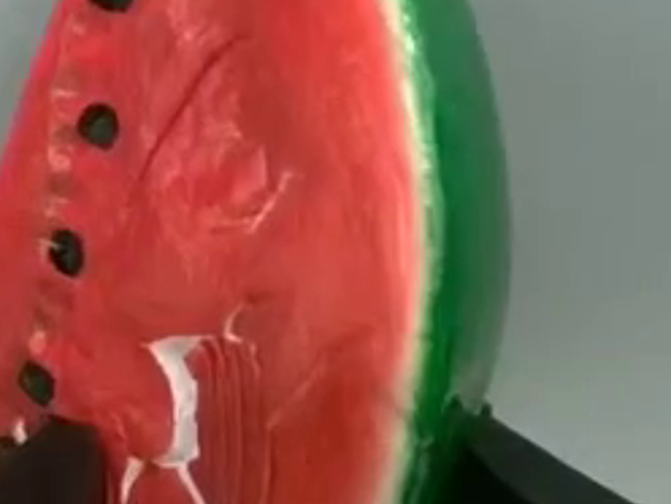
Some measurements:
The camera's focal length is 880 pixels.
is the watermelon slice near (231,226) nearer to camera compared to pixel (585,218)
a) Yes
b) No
a

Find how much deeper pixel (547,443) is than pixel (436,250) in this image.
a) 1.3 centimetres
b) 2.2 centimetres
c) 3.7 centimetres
c

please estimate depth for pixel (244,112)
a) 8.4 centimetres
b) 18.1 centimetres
a

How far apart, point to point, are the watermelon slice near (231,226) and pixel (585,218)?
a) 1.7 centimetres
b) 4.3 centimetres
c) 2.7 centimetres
b

